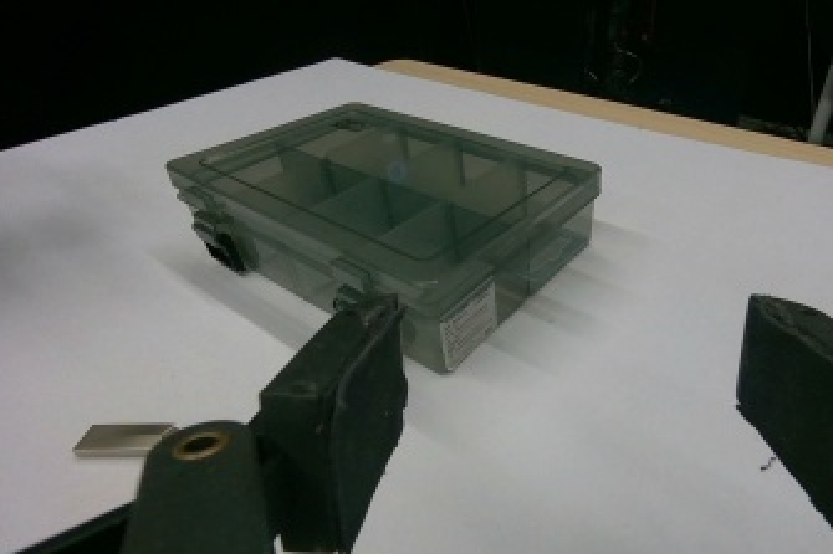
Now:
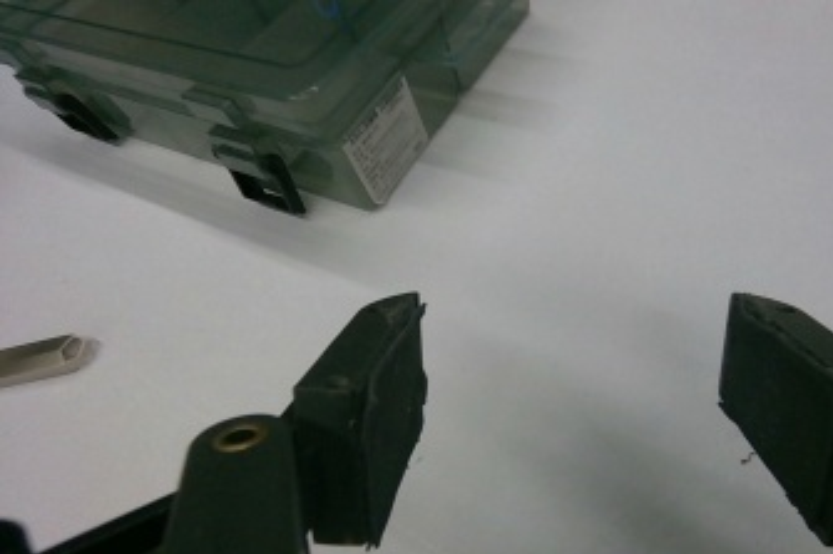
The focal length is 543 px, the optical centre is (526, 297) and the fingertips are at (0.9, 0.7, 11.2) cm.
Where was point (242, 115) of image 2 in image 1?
[371, 285]
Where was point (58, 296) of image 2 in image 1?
[166, 389]
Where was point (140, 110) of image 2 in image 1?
[281, 259]
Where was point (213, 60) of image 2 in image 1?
[356, 240]
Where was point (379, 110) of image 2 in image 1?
[470, 301]
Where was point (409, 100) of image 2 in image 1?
[491, 297]
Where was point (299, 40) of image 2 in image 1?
[426, 242]
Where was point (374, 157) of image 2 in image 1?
[457, 334]
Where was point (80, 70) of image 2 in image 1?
[247, 222]
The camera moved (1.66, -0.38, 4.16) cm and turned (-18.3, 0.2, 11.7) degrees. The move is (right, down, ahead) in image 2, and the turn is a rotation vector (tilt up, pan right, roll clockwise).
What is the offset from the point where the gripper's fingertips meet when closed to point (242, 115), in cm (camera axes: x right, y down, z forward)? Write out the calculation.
Same point in image 1: (371, 285)
Lens distortion: small
With the camera's turn undone = (371, 285) rotated by (18.3, -0.2, -11.7) degrees = (344, 140)
Parallax in x = 344 - 242 = 102 px
Pixels from centre = 344 - 526 = -182 px
Depth = (focal length · move right - pixels from centre · move ahead) / parallax = (543 · 1.66 - (-182) · 4.16) / 102 = (901.38 - (-757.12)) / 102 = 1658.5 / 102 = 16.3 cm
Right of the camera = (x - centre x) · depth / focal length = (242 - 526) · 16.3 / 543 = -8.5 cm
Down from the camera = (y - centre y) · depth / focal length = (115 - 297) · 16.3 / 543 = -5.5 cm
From the fingertips = (right, down, depth) - fingertips = (-8.5, -5.5, 16.3) - (0.9, 0.7, 11.2) = (-9.4, -6.2, 5.1) cm
Between the fingers? no
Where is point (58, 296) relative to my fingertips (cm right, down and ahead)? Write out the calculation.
Same point in image 1: (166, 389)
Lens distortion: small
With the camera's turn undone = (166, 389) rotated by (18.3, -0.2, -11.7) degrees = (180, 286)
Parallax in x = 180 - 58 = 122 px
Pixels from centre = 180 - 526 = -346 px
Depth = (focal length · move right - pixels from centre · move ahead) / parallax = (543 · 1.66 - (-346) · 4.16) / 122 = (901.38 - (-1439.36)) / 122 = 2340.74 / 122 = 19.2 cm
Right of the camera ≈ -16.7 cm
Down from the camera ≈ 0.0 cm
From the fingertips = (right, down, depth) - fingertips = (-16.7, 0.0, 19.2) - (0.9, 0.7, 11.2) = (-17.6, -0.7, 8.0) cm
Between the fingers? no
